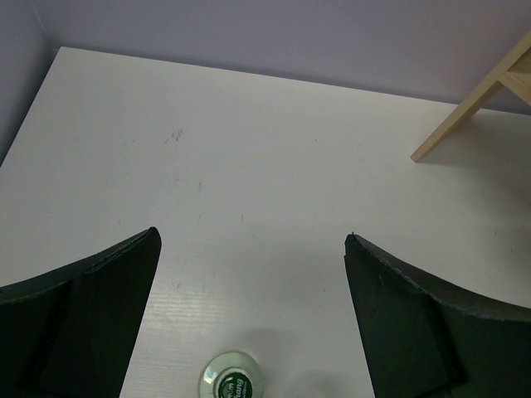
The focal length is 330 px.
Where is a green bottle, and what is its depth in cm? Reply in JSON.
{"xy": [233, 375], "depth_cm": 25.8}
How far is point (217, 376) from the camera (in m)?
0.272
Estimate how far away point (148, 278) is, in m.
0.138
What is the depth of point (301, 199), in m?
0.531
